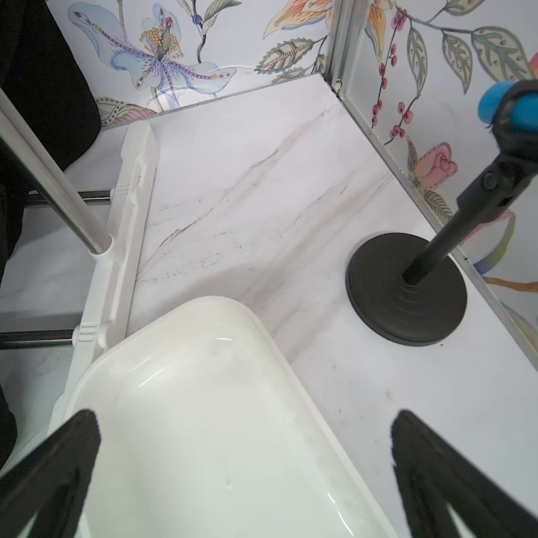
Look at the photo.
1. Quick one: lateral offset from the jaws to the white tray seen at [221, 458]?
Roughly 1.9 centimetres to the left.
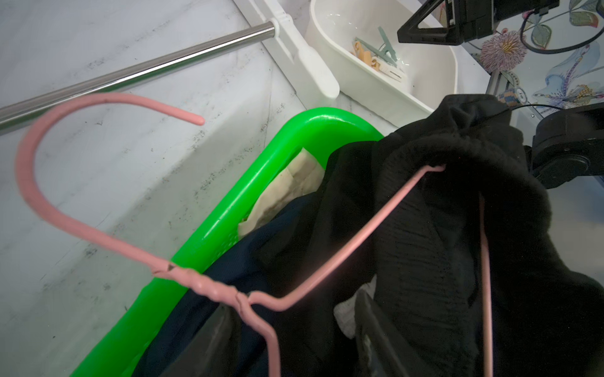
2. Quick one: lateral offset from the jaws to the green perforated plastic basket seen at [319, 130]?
Roughly 1.8 centimetres to the right.
